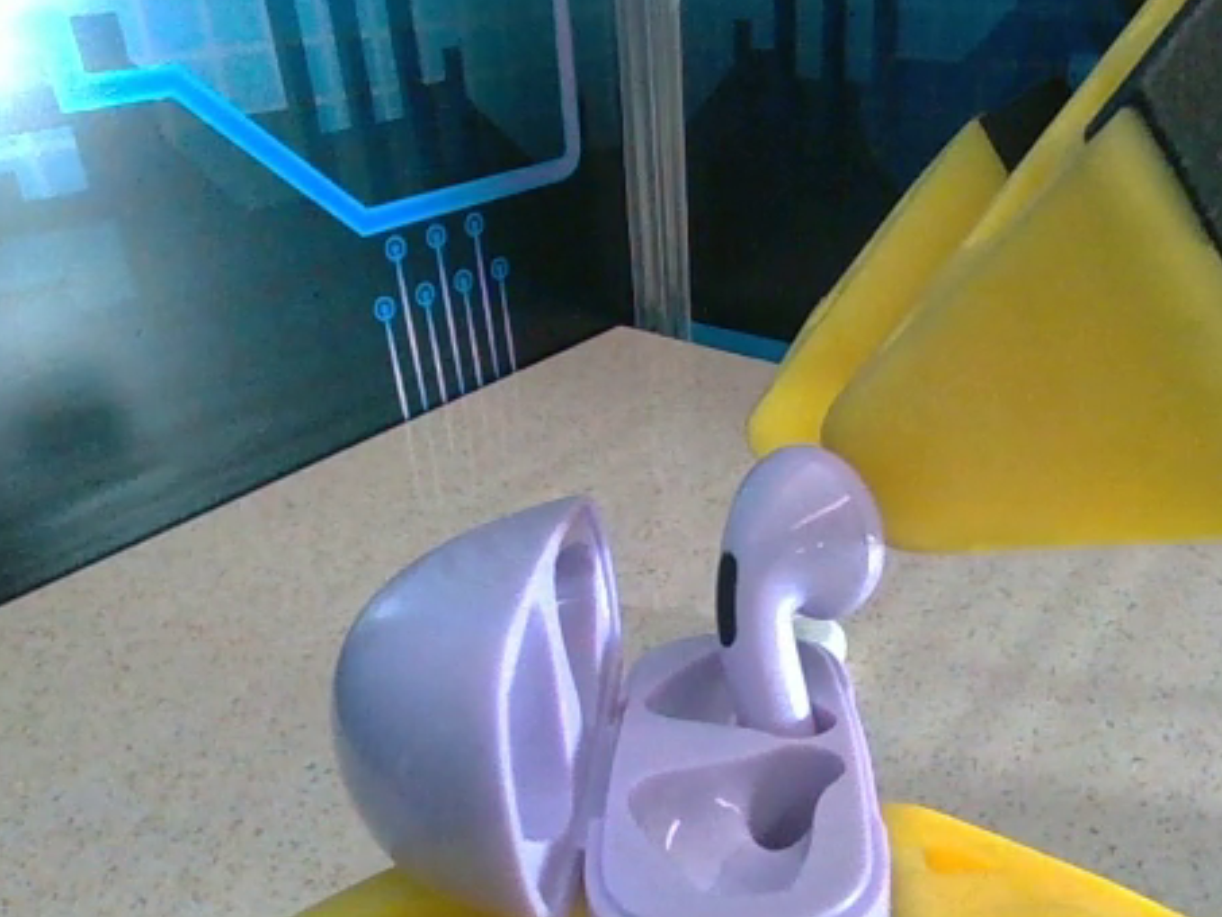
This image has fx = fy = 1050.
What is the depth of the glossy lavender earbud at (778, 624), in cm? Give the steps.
Actual span: about 2.3 cm
Edge pixels: (747, 720), (835, 454)
Span in the image = sqrt((835 - 747)^2 + (720 - 454)^2) = 280 px
Depth = focal length * actual span / span in the image = 1050 * 2.3 / 280 = 8.6 cm
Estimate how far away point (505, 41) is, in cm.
76.9
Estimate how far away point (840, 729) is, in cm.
8.2
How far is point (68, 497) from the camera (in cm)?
60.0
